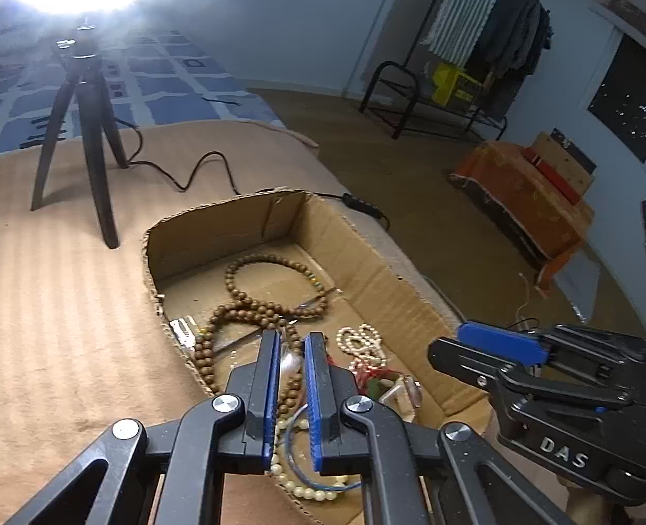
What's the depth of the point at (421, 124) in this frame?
2.082 metres
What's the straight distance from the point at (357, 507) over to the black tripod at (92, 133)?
0.363 metres
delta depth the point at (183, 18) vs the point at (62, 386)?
0.910 metres
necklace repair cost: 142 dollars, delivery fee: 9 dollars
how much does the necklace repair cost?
142 dollars
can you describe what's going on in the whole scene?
black gripper jaws with blue pads hover over an open cardboard box holding beads and other jewelry. a lit lamp on a tripod stands nearby, with a blue patterned bed cover behind it. across the room there's a rack of clothes and a low table with an orange cloth.
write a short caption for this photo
a robot gripper reaches toward a cardboard box of beaded necklaces in a bedroom.
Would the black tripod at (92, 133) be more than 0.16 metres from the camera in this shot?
yes
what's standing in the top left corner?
a black tripod with a bright light on top
